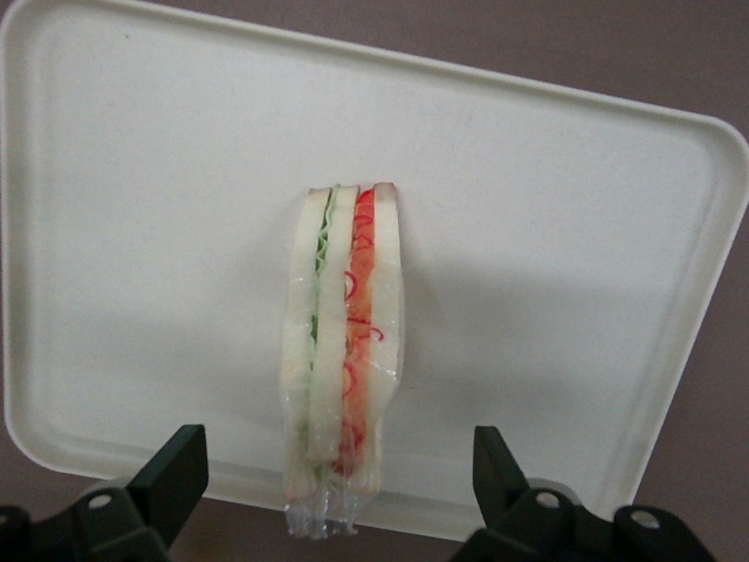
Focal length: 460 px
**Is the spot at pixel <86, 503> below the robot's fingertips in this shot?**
Yes.

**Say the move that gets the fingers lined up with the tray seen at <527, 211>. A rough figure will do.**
9cm right and 8cm up.

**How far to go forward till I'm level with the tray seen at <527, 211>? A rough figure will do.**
9cm along the approach axis.

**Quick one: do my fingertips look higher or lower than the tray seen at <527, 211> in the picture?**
The fingertips are lower in the picture.

